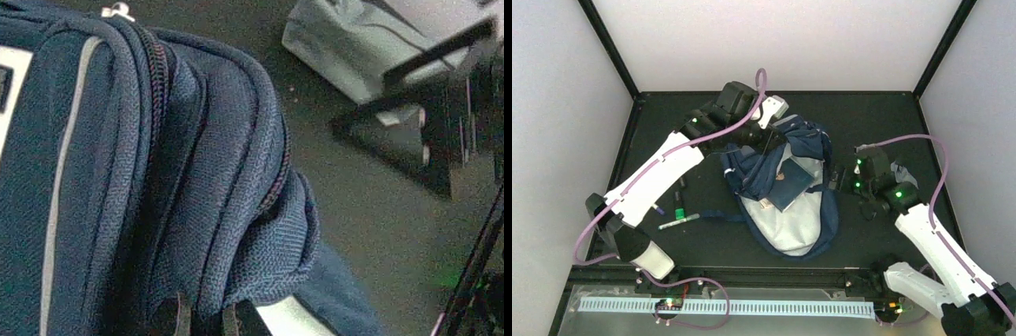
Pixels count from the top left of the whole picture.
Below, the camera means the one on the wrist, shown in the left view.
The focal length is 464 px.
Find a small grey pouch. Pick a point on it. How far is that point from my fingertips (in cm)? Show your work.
Where the fingertips would meet: at (205, 322), depth: about 9.6 cm
Small grey pouch: at (354, 36), depth: about 44.8 cm
Forward = object depth - fingertip depth = 44.8 - 9.6 = 35.2 cm
Right of the fingertips: about 14.8 cm
Down from the fingertips: about -15.7 cm
Total distance = sqrt(forward^2 + right^2 + down^2) = sqrt(35.2^2 + 14.8^2 + (-15.7)^2) = 41.3 cm
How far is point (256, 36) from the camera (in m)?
0.521
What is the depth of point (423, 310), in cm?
45.4
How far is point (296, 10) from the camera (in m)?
0.489
